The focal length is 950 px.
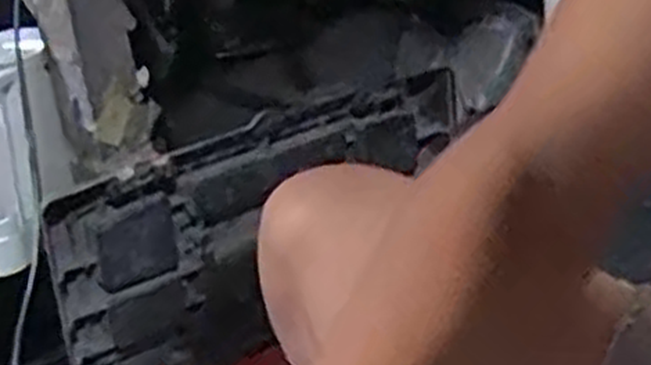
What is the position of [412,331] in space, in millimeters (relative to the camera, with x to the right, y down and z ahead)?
(35, 61, 401)

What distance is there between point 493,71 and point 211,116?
647 mm

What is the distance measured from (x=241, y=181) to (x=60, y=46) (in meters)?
0.189

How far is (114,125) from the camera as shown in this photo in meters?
0.750

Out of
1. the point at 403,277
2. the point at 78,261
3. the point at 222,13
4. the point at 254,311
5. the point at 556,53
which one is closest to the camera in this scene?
the point at 556,53

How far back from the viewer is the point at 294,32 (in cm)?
186.9

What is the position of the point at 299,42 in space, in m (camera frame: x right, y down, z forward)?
(-0.050, -0.278, 1.872)

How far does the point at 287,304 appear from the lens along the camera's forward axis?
537 mm

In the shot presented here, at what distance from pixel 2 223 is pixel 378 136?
0.355 m

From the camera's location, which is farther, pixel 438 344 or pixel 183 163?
pixel 183 163

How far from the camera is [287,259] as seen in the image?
1.701ft

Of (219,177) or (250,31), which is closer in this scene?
(219,177)

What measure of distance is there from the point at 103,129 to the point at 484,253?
0.435 metres

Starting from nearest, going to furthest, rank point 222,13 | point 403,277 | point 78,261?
point 403,277
point 78,261
point 222,13

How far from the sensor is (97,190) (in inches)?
28.75

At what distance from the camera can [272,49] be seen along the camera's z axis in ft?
6.058

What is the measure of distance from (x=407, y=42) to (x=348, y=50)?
43.9 cm

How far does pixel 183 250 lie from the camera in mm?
807

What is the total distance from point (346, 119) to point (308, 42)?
1.036 m

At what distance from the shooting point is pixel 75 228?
2.412 feet

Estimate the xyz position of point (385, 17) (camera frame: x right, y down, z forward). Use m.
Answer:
(0.122, -0.337, 1.941)

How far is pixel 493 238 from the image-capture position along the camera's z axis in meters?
0.391

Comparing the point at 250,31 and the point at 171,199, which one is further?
the point at 250,31
